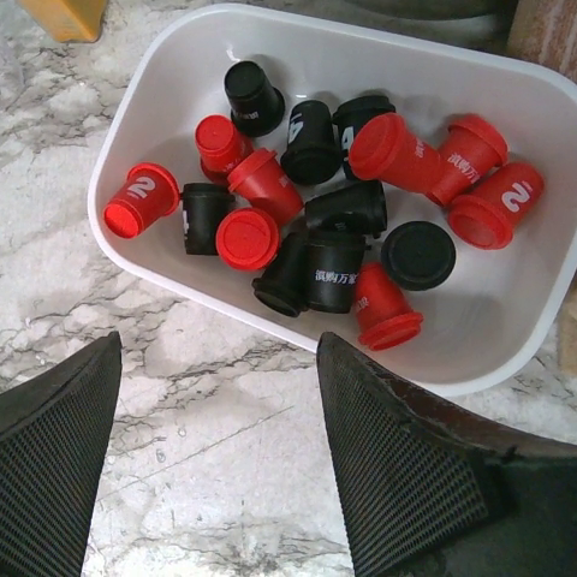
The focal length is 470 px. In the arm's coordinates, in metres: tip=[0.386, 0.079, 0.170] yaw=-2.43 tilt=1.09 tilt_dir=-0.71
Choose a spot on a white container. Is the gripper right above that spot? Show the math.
White container: at (492, 315)
Where the gripper would land: (287, 365)
Offset right in the picture ≈ 0.115 m
Offset up in the picture ≈ 0.024 m
Picture right, in the arm's axes = (cos(yaw), sin(yaw)) = (cos(-2.43), sin(-2.43)) = (-0.757, -0.653)
Picture up, in the arm's axes = (-sin(yaw), cos(yaw)) = (0.653, -0.757)
Move = offset right · picture right + offset up · picture up = 0.115 · (-0.757, -0.653) + 0.024 · (0.653, -0.757) = (-0.071, -0.093) m
Target = tip + move = (0.386, 0.079) + (-0.071, -0.093) = (0.315, -0.014) m
Length of the move = √((-0.071)² + (-0.093)²) = 0.117 m
Lined up (within 0.02 m)? 0.117 ≥ 0.02, so no
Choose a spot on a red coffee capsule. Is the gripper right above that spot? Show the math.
Red coffee capsule: at (486, 215)
Where the gripper would land: (287, 365)
Offset right in the picture ≈ 0.111 m
Offset up in the picture ≈ 0.073 m
Picture right, in the arm's axes = (cos(yaw), sin(yaw)) = (cos(-2.43), sin(-2.43)) = (-0.757, -0.653)
Picture up, in the arm's axes = (-sin(yaw), cos(yaw)) = (0.653, -0.757)
Move = offset right · picture right + offset up · picture up = 0.111 · (-0.757, -0.653) + 0.073 · (0.653, -0.757) = (-0.036, -0.128) m
Target = tip + move = (0.386, 0.079) + (-0.036, -0.128) = (0.350, -0.049) m
Length of the move = √((-0.036)² + (-0.128)²) = 0.133 m
Lined up (within 0.02 m)? 0.133 ≥ 0.02, so no
